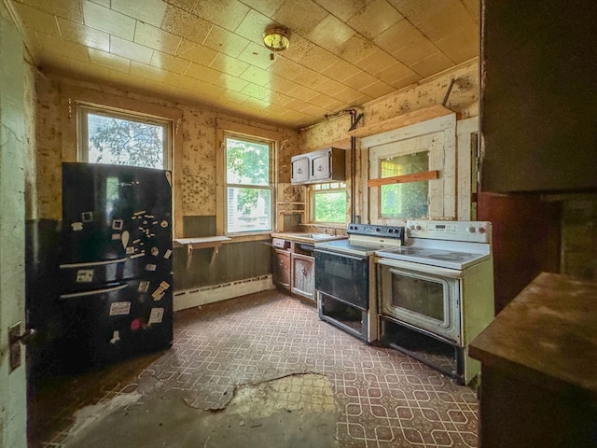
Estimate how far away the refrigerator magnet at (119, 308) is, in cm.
222.3
